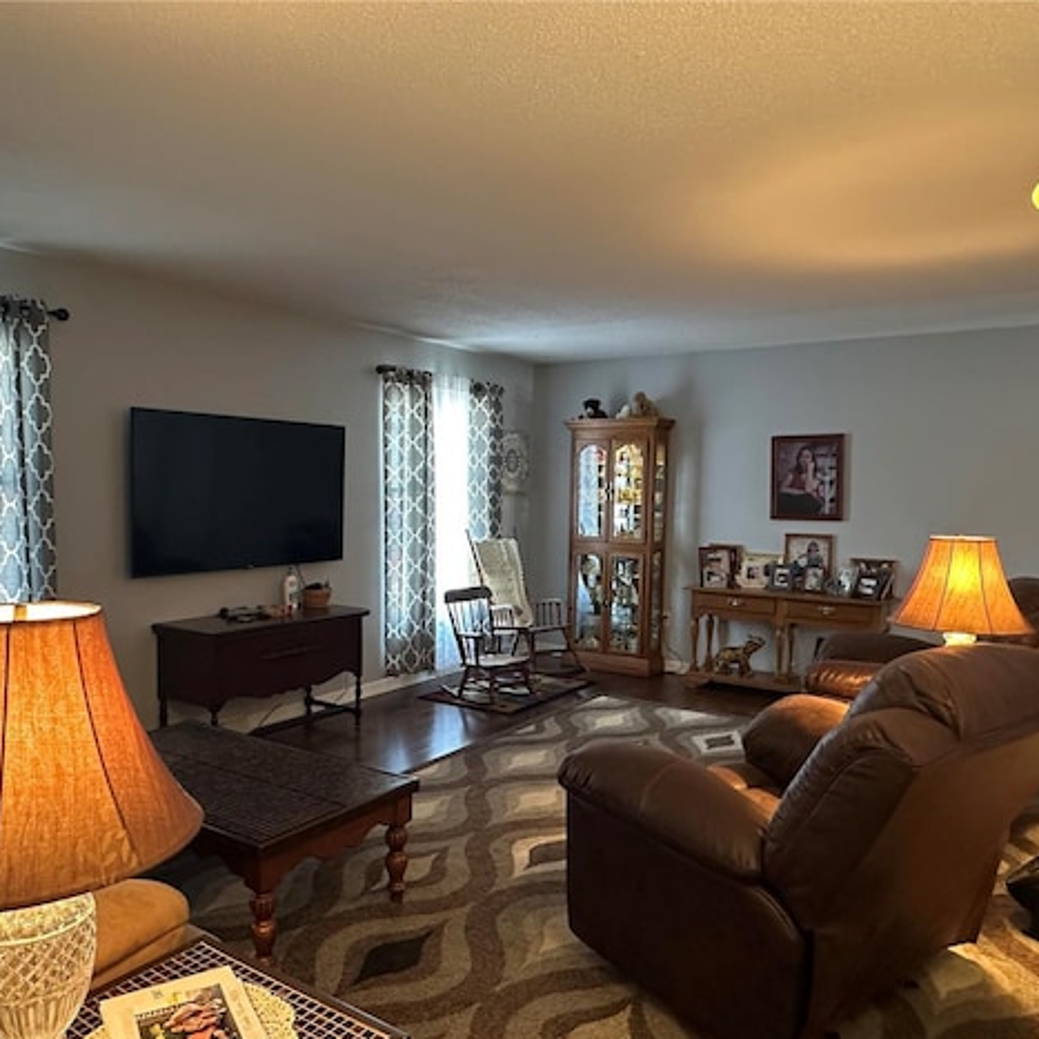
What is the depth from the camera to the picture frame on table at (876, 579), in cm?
565.6
